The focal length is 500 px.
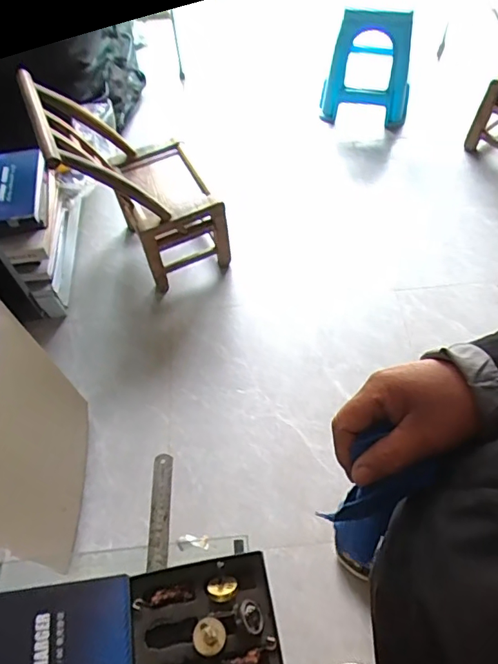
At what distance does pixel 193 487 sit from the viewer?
1.462 metres

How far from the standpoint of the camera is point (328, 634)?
1259 mm

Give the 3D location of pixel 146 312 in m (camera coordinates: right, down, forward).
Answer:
(-0.369, -0.069, 1.799)

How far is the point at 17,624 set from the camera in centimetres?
57.5

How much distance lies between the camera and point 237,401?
159.9 cm

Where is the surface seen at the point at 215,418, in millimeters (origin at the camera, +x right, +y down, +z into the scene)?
(-106, 271, 1557)

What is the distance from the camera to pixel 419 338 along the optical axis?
1.724 m

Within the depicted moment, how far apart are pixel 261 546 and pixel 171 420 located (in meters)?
0.450

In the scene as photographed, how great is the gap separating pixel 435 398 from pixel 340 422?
0.234 feet

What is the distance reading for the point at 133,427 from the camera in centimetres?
152.4

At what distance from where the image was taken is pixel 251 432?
5.094 feet

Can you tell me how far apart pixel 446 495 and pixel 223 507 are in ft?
3.913

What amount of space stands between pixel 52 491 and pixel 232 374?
66.1 centimetres

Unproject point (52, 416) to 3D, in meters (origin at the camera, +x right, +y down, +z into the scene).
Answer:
(-0.499, 0.214, 1.267)

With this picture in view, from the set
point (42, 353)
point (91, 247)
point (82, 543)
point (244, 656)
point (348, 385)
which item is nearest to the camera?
point (244, 656)

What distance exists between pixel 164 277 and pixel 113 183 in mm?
445

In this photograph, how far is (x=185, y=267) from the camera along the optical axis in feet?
5.807

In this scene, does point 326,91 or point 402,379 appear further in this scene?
point 326,91

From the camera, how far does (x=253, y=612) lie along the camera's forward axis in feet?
2.045

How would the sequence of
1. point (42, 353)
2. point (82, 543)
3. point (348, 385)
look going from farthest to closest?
1. point (348, 385)
2. point (82, 543)
3. point (42, 353)

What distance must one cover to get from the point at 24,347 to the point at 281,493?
817 mm

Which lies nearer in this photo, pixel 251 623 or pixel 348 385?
pixel 251 623

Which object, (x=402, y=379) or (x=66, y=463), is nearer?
(x=402, y=379)
